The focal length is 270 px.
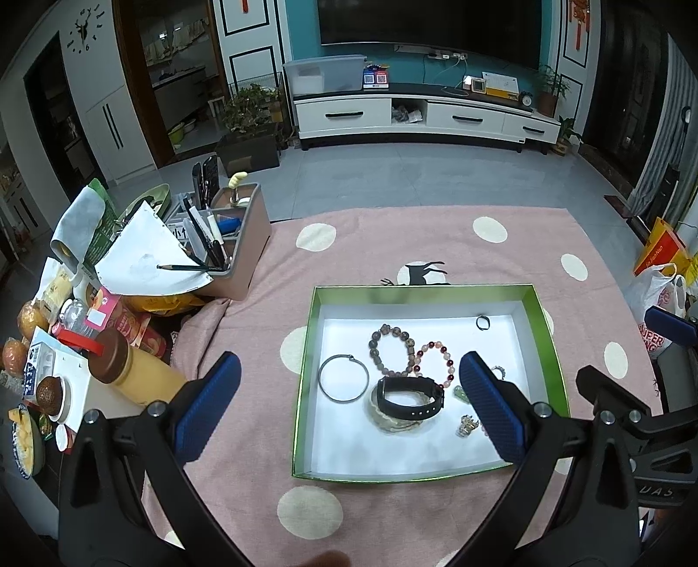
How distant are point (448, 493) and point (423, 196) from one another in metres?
1.28

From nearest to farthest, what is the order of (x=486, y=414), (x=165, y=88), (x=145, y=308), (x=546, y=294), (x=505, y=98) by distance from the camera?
(x=486, y=414) < (x=145, y=308) < (x=546, y=294) < (x=505, y=98) < (x=165, y=88)

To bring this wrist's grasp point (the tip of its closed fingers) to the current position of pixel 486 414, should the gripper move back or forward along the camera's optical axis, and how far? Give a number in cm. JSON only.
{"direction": "back", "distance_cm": 5.0}

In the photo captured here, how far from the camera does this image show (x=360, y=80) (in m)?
1.32

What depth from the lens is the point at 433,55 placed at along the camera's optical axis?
1343 mm

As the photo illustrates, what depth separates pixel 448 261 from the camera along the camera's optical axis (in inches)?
16.19

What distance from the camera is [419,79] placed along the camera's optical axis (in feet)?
5.00

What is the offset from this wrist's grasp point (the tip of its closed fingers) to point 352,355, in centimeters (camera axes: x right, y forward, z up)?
(0.4, 18.7, -6.2)

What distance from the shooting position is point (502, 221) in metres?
0.47

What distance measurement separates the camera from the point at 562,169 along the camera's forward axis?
1.54m

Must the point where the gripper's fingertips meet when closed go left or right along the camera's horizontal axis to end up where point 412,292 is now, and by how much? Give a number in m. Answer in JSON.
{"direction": "right", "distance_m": 0.073}

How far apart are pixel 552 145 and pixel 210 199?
8.472 ft

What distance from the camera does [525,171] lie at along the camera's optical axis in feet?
4.79

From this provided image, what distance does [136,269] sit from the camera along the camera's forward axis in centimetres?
29.3

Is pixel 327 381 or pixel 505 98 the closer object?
pixel 327 381

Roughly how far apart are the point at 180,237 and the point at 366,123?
153.9 centimetres

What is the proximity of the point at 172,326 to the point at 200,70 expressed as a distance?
3.77 meters

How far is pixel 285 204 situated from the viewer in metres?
1.29

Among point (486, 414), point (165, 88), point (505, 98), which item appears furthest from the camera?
point (165, 88)

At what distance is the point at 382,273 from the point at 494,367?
214mm

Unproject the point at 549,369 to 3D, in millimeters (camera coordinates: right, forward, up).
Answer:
(228, 229, -106)

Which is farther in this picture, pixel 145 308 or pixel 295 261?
pixel 295 261

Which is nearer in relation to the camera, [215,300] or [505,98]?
[215,300]

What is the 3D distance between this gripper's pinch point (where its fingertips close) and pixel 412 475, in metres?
0.21

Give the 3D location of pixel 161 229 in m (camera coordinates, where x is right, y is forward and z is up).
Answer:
(-0.289, 0.335, 0.072)

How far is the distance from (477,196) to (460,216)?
0.98m

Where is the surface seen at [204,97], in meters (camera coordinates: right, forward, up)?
(-1.926, 2.587, 2.385)
